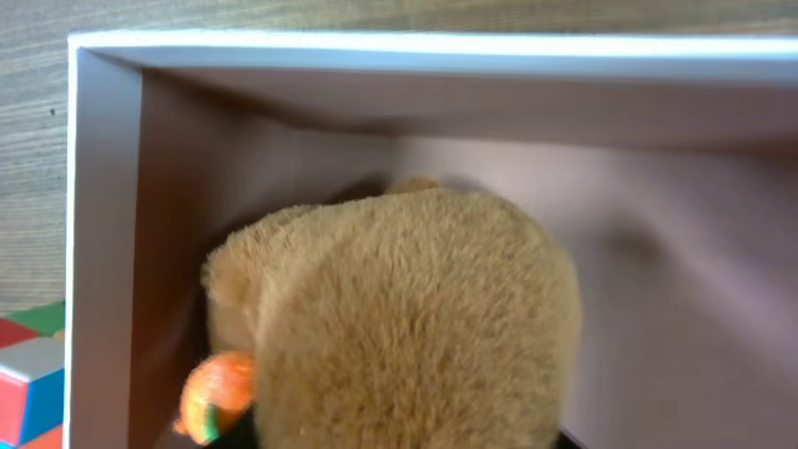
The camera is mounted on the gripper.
Prompt: Would moving the gripper leftward in the image take it from the coloured cube seen at (31,359) toward the brown plush seen at (394,297)? Answer in JSON.
Response: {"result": "no"}

Prompt: If a bug swapped left and right in a detector, which object would it wrongly call the left one, the brown plush seen at (394,297) or the coloured cube seen at (31,359)? Answer in JSON.
Response: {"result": "the brown plush"}

Prompt: If they were exactly equal in size, which would fill less of the frame: the coloured cube seen at (31,359) or the brown plush seen at (394,297)? Answer in JSON.
Response: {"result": "the coloured cube"}

